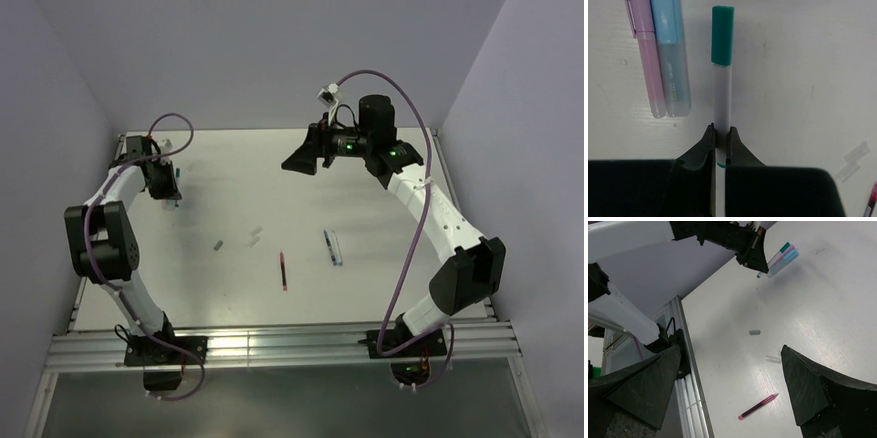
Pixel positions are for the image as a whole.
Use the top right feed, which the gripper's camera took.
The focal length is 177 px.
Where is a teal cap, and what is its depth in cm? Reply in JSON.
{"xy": [722, 36], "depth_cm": 9.8}
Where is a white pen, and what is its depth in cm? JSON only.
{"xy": [722, 97], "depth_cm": 11.7}
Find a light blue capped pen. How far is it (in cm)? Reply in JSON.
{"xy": [673, 58], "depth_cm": 16.7}
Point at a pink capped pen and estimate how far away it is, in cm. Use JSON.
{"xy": [649, 68], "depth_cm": 15.8}
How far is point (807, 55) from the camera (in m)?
0.206
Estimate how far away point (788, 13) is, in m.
0.185
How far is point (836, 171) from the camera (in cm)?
28.9
